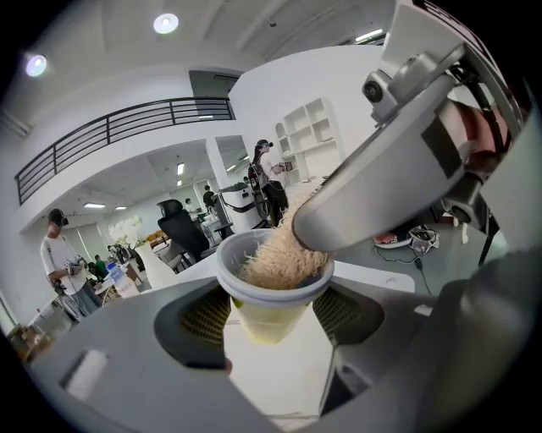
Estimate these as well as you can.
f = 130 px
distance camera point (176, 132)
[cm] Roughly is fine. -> 205 cm
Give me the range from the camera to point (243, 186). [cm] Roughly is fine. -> 218 cm
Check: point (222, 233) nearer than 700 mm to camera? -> nope
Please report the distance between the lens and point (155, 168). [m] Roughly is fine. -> 2.84 m
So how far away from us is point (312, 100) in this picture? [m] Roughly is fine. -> 1.36 m
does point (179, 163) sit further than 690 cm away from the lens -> nope
